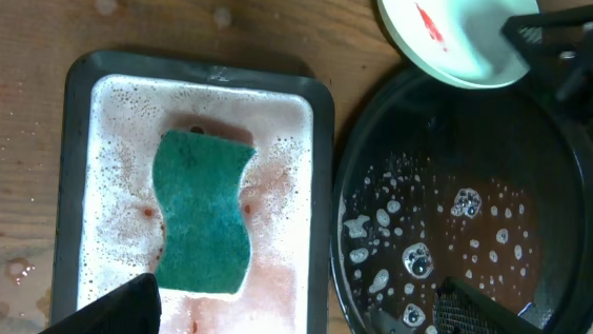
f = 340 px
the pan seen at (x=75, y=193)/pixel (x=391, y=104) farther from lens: Pixel (x=391, y=104).
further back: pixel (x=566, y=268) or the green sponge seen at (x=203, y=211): Pixel (x=566, y=268).
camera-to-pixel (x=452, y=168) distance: 0.35 meters.
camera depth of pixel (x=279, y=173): 0.29 meters.
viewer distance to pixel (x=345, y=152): 0.31 meters.
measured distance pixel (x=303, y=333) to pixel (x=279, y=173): 0.14 meters.
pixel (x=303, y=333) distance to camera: 0.29 meters.
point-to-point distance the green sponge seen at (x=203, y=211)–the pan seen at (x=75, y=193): 0.09 meters.
